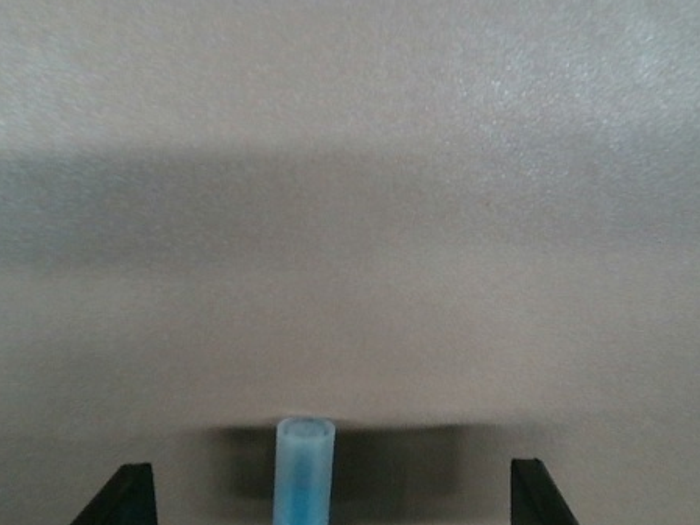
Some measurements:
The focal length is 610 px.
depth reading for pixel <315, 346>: 16.1 cm
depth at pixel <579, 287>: 15.6 cm
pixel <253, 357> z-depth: 16.2 cm
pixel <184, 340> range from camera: 16.1 cm
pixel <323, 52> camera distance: 14.6 cm
